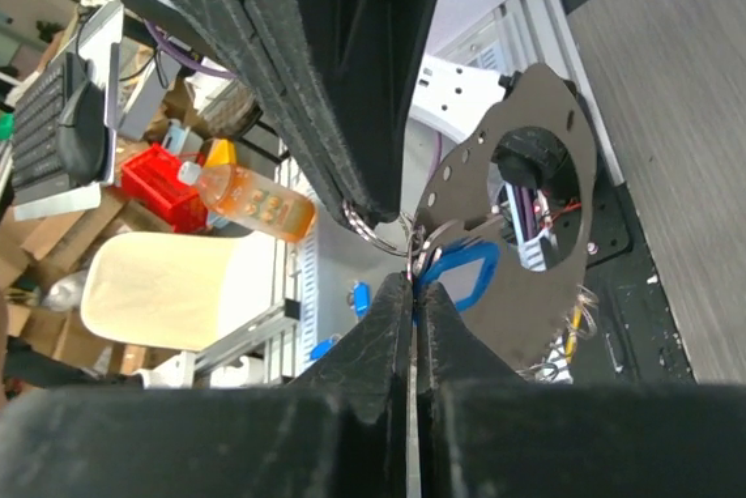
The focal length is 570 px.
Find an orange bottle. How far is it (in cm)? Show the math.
Position in the image: (244, 198)
Edges: (182, 167), (309, 228)
Apparent span = √((309 − 182)² + (228 − 167)²) = 141 px
Physical span ≈ 20.1 cm
Distance = focal length × physical span ÷ apparent span = 570 × 20.1 ÷ 141 = 81.3 cm
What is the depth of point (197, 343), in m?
1.70
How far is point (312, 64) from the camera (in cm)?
13.1
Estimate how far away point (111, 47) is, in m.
0.51
